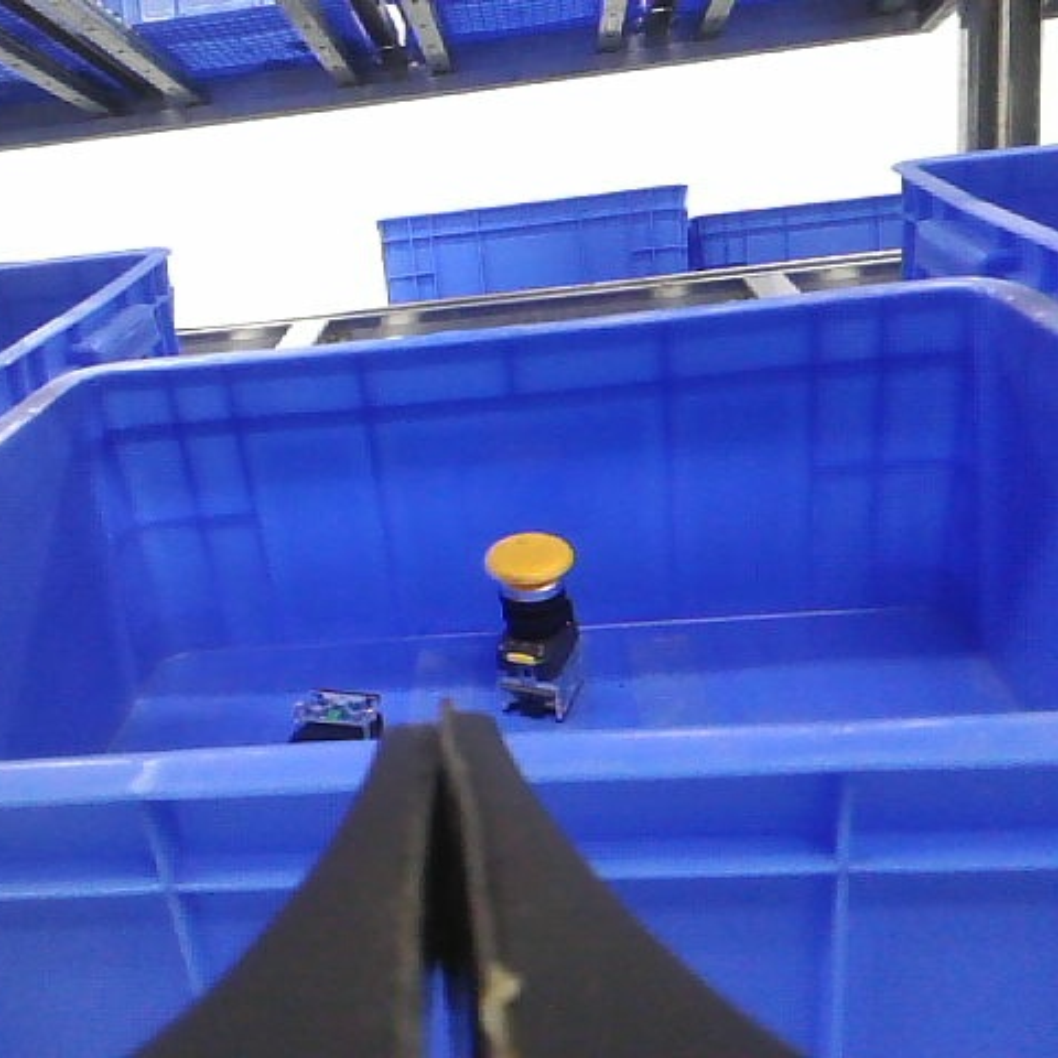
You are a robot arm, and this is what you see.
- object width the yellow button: 3.8 centimeters
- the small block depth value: 46.9 centimeters
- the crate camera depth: 22.7 centimeters
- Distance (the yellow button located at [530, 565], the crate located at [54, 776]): 27.0 centimeters
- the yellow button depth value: 46.6 centimeters
